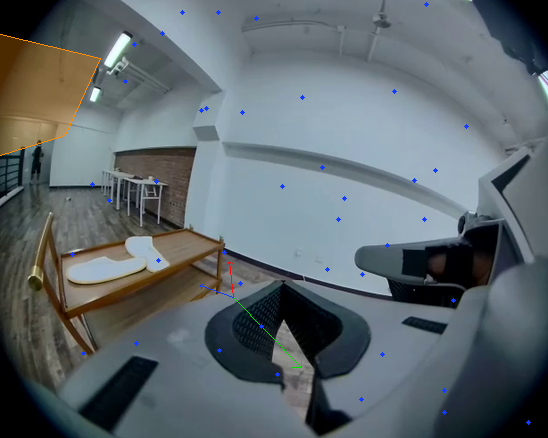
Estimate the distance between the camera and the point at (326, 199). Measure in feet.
4.6 ft
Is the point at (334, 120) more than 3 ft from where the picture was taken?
Yes
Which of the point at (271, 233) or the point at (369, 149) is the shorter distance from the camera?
The point at (369, 149)
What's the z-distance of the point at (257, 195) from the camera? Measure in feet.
5.3 ft
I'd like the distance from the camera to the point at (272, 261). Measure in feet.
5.5 ft
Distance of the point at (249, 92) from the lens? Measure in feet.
4.5 ft
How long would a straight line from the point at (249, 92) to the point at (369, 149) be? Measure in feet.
5.2 ft
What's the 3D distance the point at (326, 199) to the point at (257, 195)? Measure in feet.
2.6 ft
